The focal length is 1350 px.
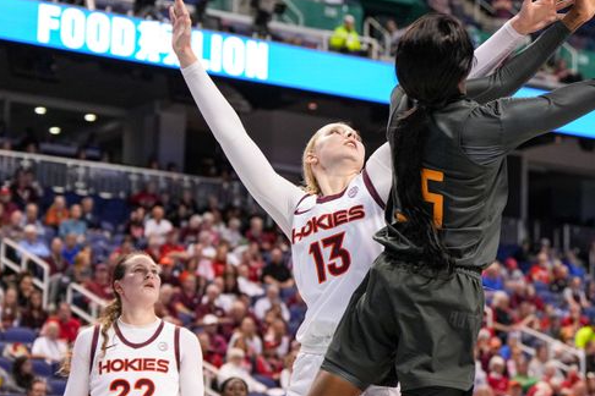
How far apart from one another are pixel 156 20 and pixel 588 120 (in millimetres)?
7973

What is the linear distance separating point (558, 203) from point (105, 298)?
16.6 meters

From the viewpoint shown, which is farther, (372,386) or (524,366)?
(524,366)

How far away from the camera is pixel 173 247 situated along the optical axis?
18.6 m

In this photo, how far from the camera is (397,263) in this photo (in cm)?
428

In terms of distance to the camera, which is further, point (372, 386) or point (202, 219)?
point (202, 219)

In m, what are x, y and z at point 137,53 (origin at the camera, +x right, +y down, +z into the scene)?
(-2.38, -2.16, 20.12)

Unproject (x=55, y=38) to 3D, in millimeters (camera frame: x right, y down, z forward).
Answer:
(-3517, -2323, 19656)

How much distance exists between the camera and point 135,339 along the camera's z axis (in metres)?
6.53

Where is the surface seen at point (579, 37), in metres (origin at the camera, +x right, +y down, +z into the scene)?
(5.73, -3.27, 27.40)

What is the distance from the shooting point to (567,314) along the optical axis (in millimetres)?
20886

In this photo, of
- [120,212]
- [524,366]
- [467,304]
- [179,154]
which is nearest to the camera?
[467,304]

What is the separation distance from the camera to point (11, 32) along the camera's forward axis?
1938cm

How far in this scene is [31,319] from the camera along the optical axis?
15.7 meters

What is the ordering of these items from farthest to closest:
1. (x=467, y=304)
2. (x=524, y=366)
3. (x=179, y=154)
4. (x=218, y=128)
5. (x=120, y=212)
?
(x=179, y=154) → (x=120, y=212) → (x=524, y=366) → (x=218, y=128) → (x=467, y=304)

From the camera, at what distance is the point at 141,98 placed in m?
25.6

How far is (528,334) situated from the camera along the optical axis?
20.2m

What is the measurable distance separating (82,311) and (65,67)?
772 cm

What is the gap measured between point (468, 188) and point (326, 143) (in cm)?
124

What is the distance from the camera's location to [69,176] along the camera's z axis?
21.5 metres

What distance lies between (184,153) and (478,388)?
1112 centimetres

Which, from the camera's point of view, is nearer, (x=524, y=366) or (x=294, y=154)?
(x=524, y=366)

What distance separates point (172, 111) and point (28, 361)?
12.0 metres
